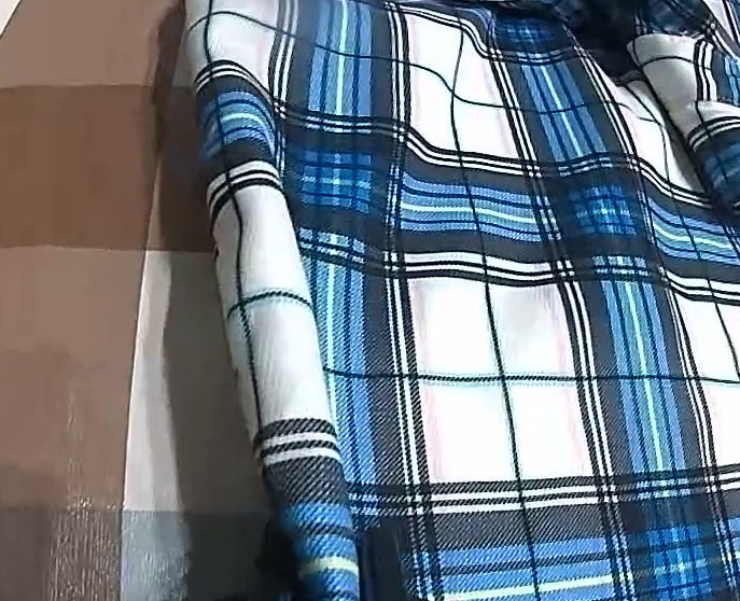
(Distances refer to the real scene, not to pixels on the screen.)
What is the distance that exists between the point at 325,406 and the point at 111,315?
0.049 metres

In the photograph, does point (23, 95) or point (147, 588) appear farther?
point (23, 95)

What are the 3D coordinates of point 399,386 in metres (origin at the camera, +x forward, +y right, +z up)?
(0.134, 0.006, -0.017)

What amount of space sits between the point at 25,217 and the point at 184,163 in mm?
39

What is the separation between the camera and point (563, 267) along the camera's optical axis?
0.524 feet

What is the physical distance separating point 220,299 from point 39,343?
38mm

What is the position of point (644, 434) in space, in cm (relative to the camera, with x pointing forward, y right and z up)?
(14.2, 6.2, -2.9)

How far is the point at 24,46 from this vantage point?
162mm

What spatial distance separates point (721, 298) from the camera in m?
0.172

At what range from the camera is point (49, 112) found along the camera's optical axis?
0.499 ft

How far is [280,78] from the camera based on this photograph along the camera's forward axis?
16.5 cm

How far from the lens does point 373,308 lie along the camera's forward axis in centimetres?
14.1

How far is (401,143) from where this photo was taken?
0.165 metres

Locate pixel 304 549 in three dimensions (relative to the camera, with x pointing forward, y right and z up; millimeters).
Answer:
(100, -10, -39)

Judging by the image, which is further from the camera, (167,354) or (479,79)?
(479,79)

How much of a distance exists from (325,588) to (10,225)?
10.1 centimetres

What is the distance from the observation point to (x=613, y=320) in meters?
0.154

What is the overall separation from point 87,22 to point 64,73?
2.5cm

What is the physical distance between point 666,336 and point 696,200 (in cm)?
6.0

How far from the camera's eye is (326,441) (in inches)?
4.33

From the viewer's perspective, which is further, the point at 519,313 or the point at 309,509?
the point at 519,313
